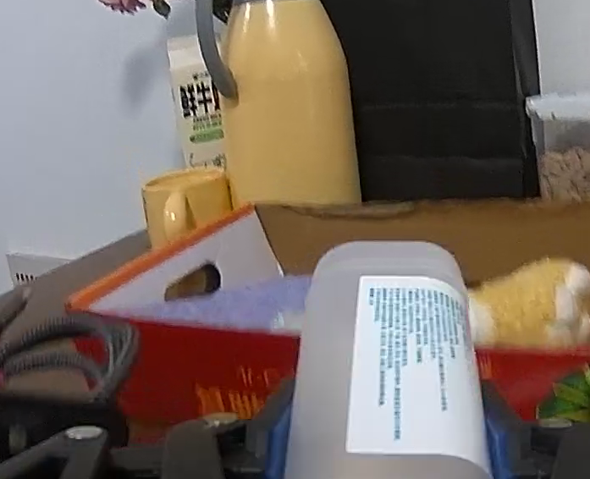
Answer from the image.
[INFO] 3D distance between the yellow plush toy at 540,303 and the black paper bag at 438,57 (cm): 41.5
[INFO] the black paper bag at 438,57 depth (from camera) (cm): 64.6
[INFO] which nearer the yellow jug at 286,108 vs the translucent white bottle at 392,396: translucent white bottle
[INFO] depth of the yellow mug at 184,210 (cm): 61.7
[INFO] the yellow plush toy at 540,303 distance to camera (cm): 30.0
[INFO] farther target (pixel 219,340, pixel 13,245): pixel 13,245
